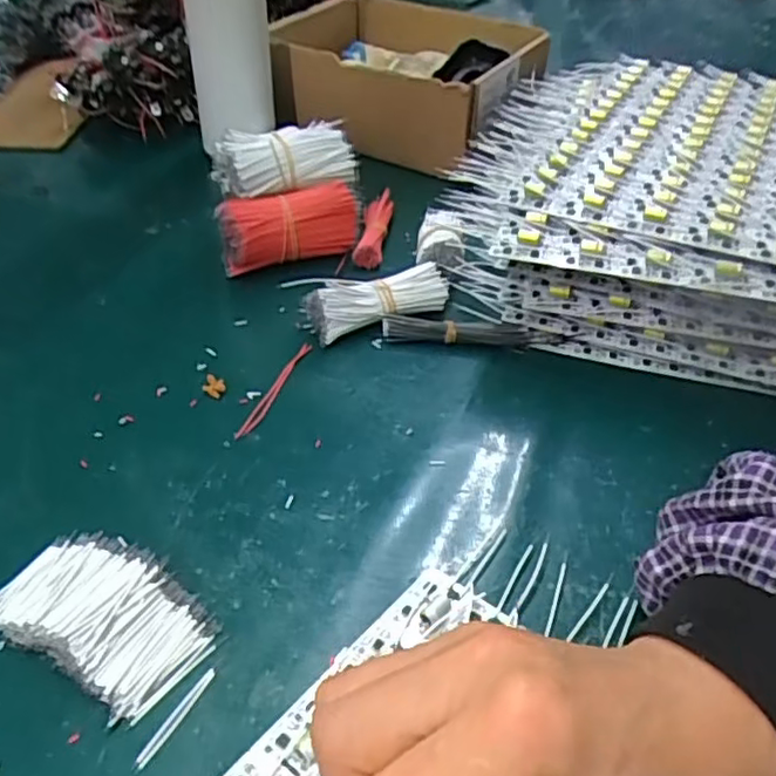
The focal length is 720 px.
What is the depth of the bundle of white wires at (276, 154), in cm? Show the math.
Endpoints: (211, 172), (356, 156)
True size: about 10.4 cm
Apparent size = sqrt((356 - 211)^2 + (172 - 156)^2) = 146 px
Depth = focal length * true size / apparent size = 720 * 10.4 / 146 = 51.3 cm
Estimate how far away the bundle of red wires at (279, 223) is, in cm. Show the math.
Endpoints: (221, 238), (360, 213)
True size: about 10.0 cm
Apparent size = sqrt((360 - 221)^2 + (238 - 213)^2) = 141 px
Depth = focal length * true size / apparent size = 720 * 10.0 / 141 = 51.1 cm
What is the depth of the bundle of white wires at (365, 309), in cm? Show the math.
Endpoints: (301, 323), (447, 279)
True size: about 9.6 cm
Apparent size = sqrt((447 - 301)^2 + (323 - 279)^2) = 152 px
Depth = focal length * true size / apparent size = 720 * 9.6 / 152 = 45.5 cm
